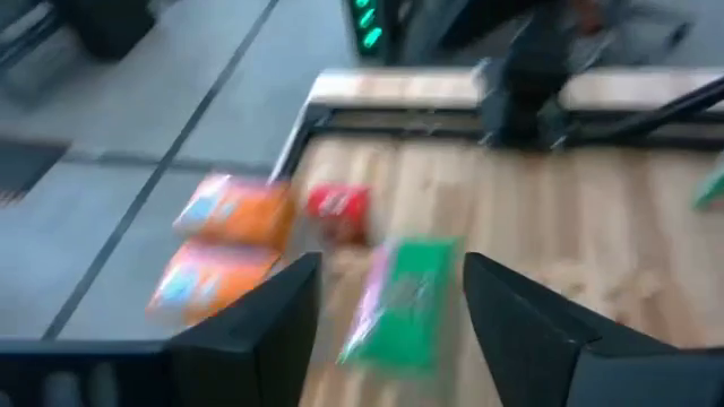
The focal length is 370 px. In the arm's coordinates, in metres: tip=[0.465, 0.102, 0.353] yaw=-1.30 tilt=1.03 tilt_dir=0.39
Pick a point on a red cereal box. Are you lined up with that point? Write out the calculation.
Red cereal box: at (337, 202)
Going straight down, the gripper lands: below the image
Error right in the image ≈ -0.090 m
Error up in the image ≈ 0.217 m
Image right, in the arm's axes = (cos(yaw), sin(yaw)) = (cos(-1.30), sin(-1.30)) = (0.267, -0.964)
Image up, in the arm's axes = (-sin(yaw), cos(yaw)) = (0.964, 0.267)
Move = error right * image right + error up * image up = -0.090 * (0.267, -0.964) + 0.217 * (0.964, 0.267) = (0.185, 0.145) m
Target = tip + move = (0.465, 0.102) + (0.185, 0.145) = (0.650, 0.247) m
Length of the move = sqrt(0.185^2 + 0.145^2) = 0.235 m
Lined up (within 0.02 m)? 0.235 >= 0.02, so no
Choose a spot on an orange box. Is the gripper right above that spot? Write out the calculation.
Orange box: at (240, 210)
Going straight down, the gripper lands: below the image
Error right in the image ≈ -0.098 m
Error up in the image ≈ 0.080 m
Image right, in the arm's axes = (cos(yaw), sin(yaw)) = (cos(-1.30), sin(-1.30)) = (0.267, -0.964)
Image up, in the arm's axes = (-sin(yaw), cos(yaw)) = (0.964, 0.267)
Move = error right * image right + error up * image up = -0.098 * (0.267, -0.964) + 0.080 * (0.964, 0.267) = (0.051, 0.116) m
Target = tip + move = (0.465, 0.102) + (0.051, 0.116) = (0.516, 0.218) m
Length of the move = sqrt(0.051^2 + 0.116^2) = 0.127 m
Lined up (within 0.02 m)? 0.127 >= 0.02, so no
